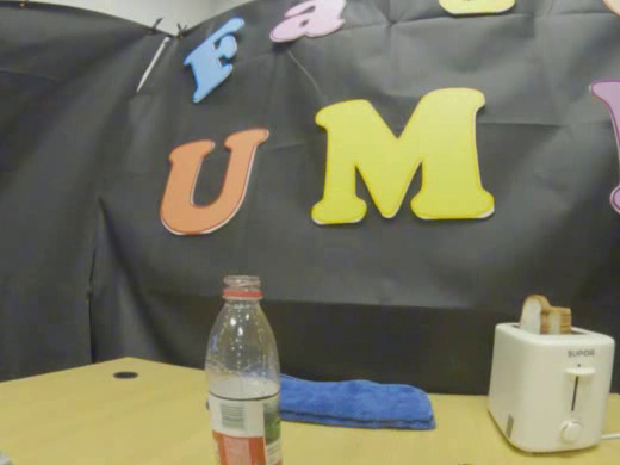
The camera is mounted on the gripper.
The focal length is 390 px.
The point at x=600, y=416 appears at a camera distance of 31.7 cm.
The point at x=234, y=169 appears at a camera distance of 97.2 cm.
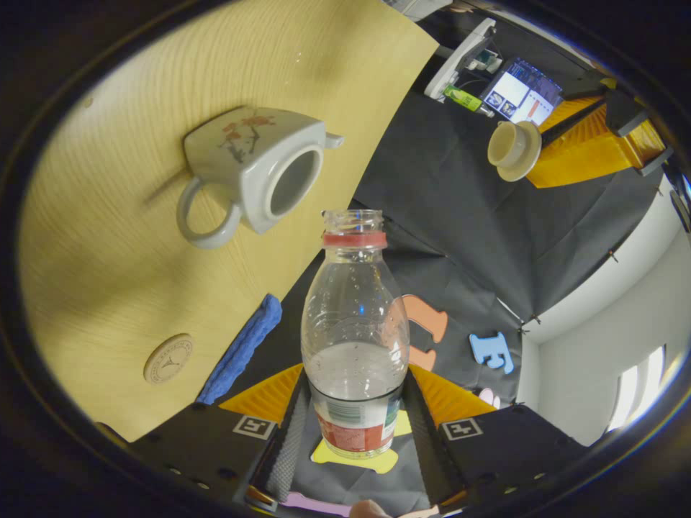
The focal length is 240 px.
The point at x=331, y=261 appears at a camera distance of 11.0 cm.
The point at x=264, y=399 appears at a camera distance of 8.9 cm.
